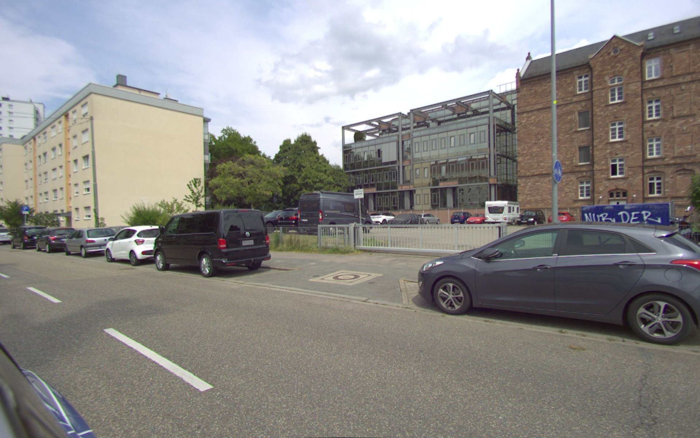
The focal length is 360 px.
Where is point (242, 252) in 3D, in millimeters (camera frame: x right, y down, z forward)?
(-2983, 998, 10685)

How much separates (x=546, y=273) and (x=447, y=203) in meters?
47.5

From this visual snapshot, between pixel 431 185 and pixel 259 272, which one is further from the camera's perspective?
pixel 431 185

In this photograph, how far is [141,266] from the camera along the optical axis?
12.6 meters

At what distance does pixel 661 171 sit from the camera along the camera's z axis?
3626 centimetres

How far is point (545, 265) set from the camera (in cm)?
514

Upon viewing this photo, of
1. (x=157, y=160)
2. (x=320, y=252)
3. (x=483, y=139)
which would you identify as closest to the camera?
(x=320, y=252)

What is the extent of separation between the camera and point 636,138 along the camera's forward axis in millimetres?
36915

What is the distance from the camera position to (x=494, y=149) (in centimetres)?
4729

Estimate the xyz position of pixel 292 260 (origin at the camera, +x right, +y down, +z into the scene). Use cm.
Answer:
(-176, 139, 1221)

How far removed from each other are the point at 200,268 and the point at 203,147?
1664 inches

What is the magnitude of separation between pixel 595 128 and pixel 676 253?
141 ft

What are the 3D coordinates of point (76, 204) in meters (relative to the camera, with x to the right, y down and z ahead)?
(-31.55, -1.52, 42.72)

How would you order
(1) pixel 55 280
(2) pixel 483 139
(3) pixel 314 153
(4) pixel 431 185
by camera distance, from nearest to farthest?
(1) pixel 55 280, (2) pixel 483 139, (4) pixel 431 185, (3) pixel 314 153

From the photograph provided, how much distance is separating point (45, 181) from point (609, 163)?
72.1m

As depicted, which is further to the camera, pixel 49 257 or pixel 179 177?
pixel 179 177

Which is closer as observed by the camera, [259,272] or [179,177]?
[259,272]

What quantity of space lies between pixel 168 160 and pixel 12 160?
38.7 meters

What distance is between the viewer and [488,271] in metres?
5.64

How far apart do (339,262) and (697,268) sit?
8258mm

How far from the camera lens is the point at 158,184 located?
143 feet

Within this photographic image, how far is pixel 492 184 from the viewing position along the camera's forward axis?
47.1m

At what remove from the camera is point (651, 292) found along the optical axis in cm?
441
